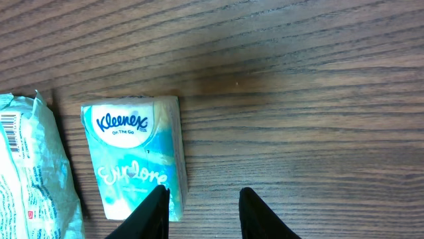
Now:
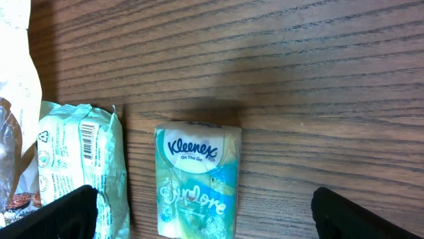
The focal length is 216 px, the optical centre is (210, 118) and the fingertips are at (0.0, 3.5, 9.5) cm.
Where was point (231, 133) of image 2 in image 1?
[161, 100]
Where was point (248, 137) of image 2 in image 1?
[186, 105]
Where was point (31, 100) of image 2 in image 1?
out of view
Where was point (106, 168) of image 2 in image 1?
[39, 159]
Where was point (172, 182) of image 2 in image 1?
[109, 161]
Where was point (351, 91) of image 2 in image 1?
[279, 43]
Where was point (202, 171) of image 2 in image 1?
[136, 144]
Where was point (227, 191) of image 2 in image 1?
[165, 160]
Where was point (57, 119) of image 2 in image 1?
out of view
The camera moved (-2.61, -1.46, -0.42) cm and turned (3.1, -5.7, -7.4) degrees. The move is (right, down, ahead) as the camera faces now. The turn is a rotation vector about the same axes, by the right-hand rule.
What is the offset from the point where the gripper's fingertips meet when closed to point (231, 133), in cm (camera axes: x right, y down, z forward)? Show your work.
Match in image 1: (161, 100)
Lens distortion: small
Corrected for the turn = (161, 100) rotated by (-3.1, 5.7, 7.4) degrees = (185, 107)
Parallax in x = 185 - 231 = -46 px
Pixels from centre = 185 - 210 = -25 px
Depth = (focal length * move right - pixels from centre * move ahead) / parallax = (216 * (-2.61) - (-25) * (-0.42)) / (-46) = (-563.76 - 10.5) / (-46) = -574.26 / (-46) = 12.5 cm
Right of the camera = (x - centre x) * depth / focal length = (231 - 210) * 12.5 / 216 = 1.2 cm
Down from the camera = (y - centre y) * depth / focal length = (133 - 118) * 12.5 / 216 = 0.9 cm
From the fingertips = (right, down, depth) - fingertips = (1.2, 0.9, 12.5) - (0.0, 3.5, 9.5) = (1.2, -2.6, 3.0) cm
Would the fingertips close on that exact spot? no
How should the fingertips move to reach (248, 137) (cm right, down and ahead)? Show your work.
Match in image 1: (186, 105)
Lens distortion: small
Corrected for the turn = (186, 105) rotated by (-3.1, 5.7, 7.4) degrees = (209, 115)
Parallax in x = 209 - 248 = -39 px
Pixels from centre = 209 - 210 = -1 px
Depth = (focal length * move right - pixels from centre * move ahead) / parallax = (216 * (-2.61) - (-1) * (-0.42)) / (-39) = (-563.76 - 0.42) / (-39) = -564.18 / (-39) = 14.5 cm
Right of the camera = (x - centre x) * depth / focal length = (248 - 210) * 14.5 / 216 = 2.6 cm
Down from the camera = (y - centre y) * depth / focal length = (137 - 118) * 14.5 / 216 = 1.3 cm
From the fingertips = (right, down, depth) - fingertips = (2.6, 1.3, 14.5) - (0.0, 3.5, 9.5) = (2.6, -2.2, 5.0) cm
Would the fingertips close on that exact spot? no
